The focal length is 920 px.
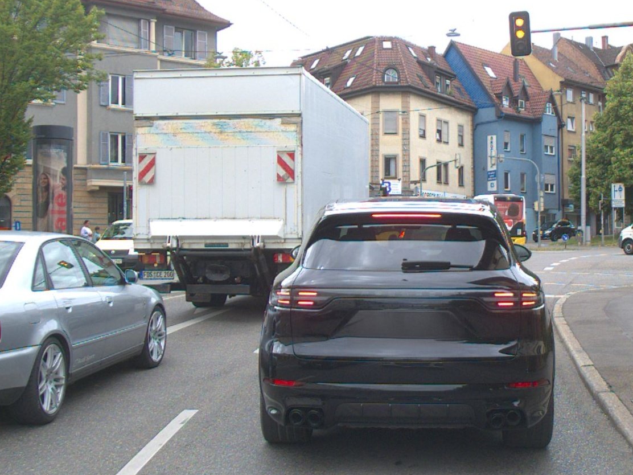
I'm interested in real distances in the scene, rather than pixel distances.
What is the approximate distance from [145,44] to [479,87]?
108 ft

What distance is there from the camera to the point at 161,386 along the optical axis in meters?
8.57

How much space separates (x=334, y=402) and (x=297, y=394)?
24cm

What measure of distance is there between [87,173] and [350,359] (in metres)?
50.5

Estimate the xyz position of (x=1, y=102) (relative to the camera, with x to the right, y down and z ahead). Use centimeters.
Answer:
(-971, -399, 2939)

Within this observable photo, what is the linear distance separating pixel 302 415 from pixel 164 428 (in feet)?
5.54

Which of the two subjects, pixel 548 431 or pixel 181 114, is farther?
pixel 181 114

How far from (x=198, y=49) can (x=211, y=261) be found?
150 feet

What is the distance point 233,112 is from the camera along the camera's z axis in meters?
13.4

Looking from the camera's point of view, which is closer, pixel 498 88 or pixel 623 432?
pixel 623 432

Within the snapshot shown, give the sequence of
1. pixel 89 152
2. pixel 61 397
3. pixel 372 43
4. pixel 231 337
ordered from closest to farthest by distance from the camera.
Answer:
pixel 61 397, pixel 231 337, pixel 89 152, pixel 372 43

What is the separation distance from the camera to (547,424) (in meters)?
5.52

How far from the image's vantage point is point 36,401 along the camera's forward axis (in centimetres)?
674

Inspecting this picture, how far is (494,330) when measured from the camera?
5.42 meters

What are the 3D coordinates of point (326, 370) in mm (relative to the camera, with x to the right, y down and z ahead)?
(62, 774, 5646)

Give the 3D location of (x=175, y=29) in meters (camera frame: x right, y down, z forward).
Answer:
(-8.65, -12.21, 57.52)

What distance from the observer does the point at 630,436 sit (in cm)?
653

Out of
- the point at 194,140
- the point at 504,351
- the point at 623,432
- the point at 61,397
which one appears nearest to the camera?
the point at 504,351

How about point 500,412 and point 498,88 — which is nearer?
point 500,412

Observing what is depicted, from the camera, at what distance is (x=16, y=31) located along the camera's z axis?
27.8 m

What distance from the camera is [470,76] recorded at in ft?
257

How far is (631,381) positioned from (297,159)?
634 cm

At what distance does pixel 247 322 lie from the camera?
13921 mm
